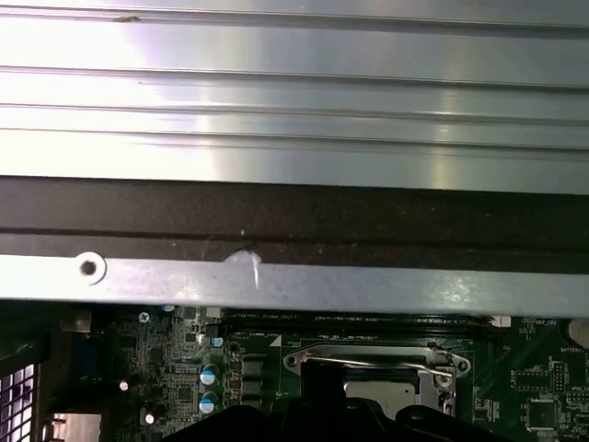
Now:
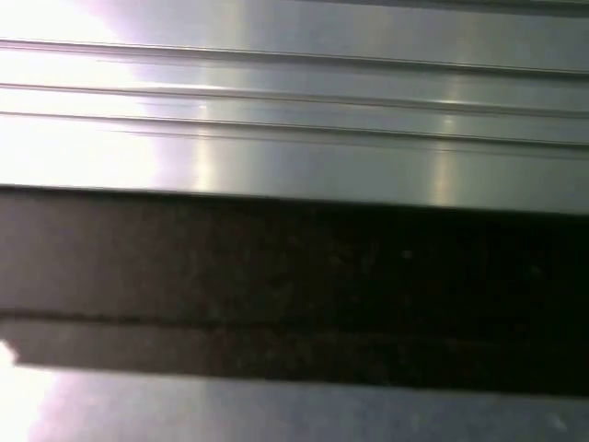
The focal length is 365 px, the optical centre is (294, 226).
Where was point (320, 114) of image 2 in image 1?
[325, 129]
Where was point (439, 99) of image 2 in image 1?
[438, 111]
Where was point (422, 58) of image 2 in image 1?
[420, 73]
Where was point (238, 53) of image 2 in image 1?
[246, 74]
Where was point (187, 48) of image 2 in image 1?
[197, 70]
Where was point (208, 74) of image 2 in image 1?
[218, 94]
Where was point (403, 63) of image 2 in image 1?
[402, 79]
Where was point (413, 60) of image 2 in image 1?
[411, 75]
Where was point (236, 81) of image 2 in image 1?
[244, 100]
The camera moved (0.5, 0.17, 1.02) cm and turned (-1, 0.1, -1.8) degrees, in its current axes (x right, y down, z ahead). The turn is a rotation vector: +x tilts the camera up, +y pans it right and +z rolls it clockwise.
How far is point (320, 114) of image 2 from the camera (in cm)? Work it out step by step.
In image 1: (325, 129)
Lens distortion: small
Corrected for the turn = (325, 129) rotated by (1, -0.1, 1.8) degrees = (328, 123)
Shift in y = 123 - 114 = 9 px, too small to triangulate
Depth by eye ≈ 18.9 cm
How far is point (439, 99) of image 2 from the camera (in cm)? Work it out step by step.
In image 1: (438, 111)
Lens distortion: small
Corrected for the turn = (438, 111) rotated by (1, -0.1, 1.8) degrees = (442, 109)
Shift in y = 109 - 99 = 10 px
Pixels from centre = 109 - 226 = -117 px
Depth = (focal length × move down - pixels from centre × move ahead) / shift = (365 × 0.17 - (-117) × 1.02) / 10 = (62.05 - (-119.34)) / 10 = 181.39 / 10 = 18.1 cm
